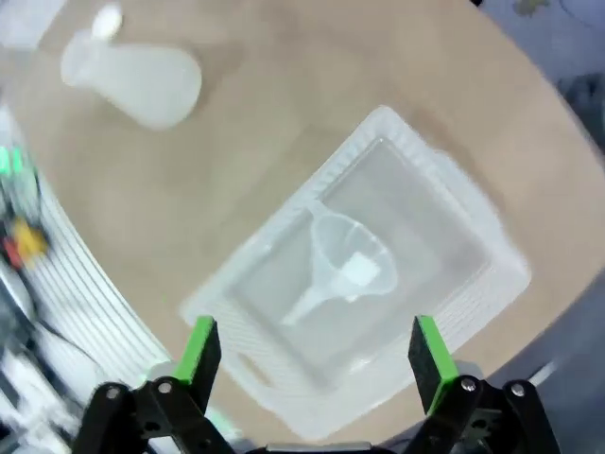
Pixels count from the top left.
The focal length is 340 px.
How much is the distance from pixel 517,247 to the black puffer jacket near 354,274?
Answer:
not visible
